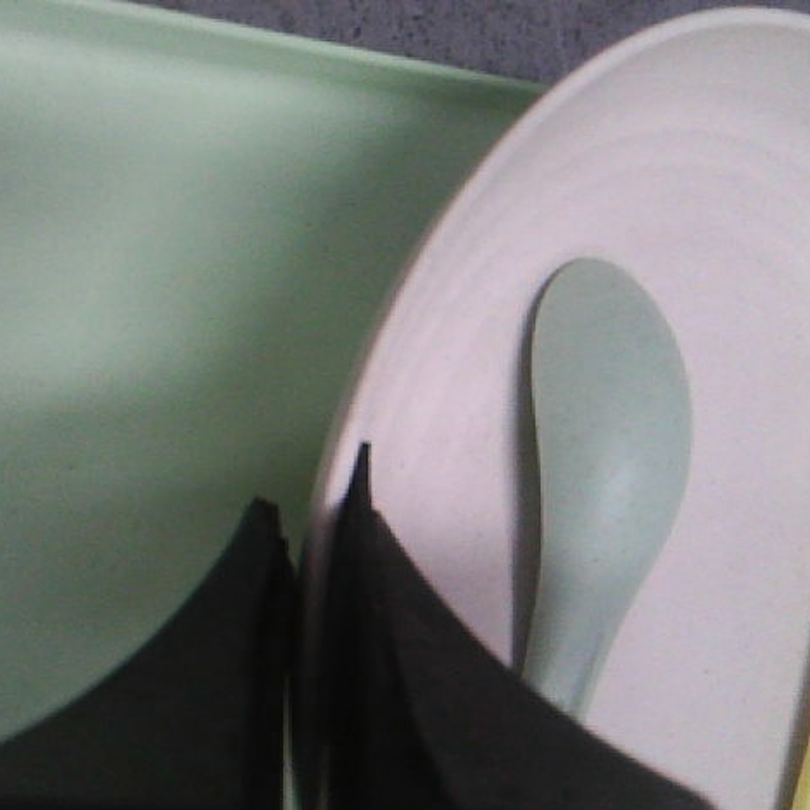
Prompt: Please report the distance between the lens and the tray @ x=88, y=242.
Response: about 170 mm

Prompt: Please report the distance between the lens and the plate @ x=698, y=159.
Response: about 188 mm

Prompt: Please report the distance between the lens and the spoon @ x=610, y=389.
Response: about 189 mm

Prompt: Work out how far the spoon @ x=610, y=389 is from the plate @ x=698, y=159.
Response: about 54 mm

Prompt: Work out how long the spoon @ x=610, y=389 is.
Response: about 89 mm

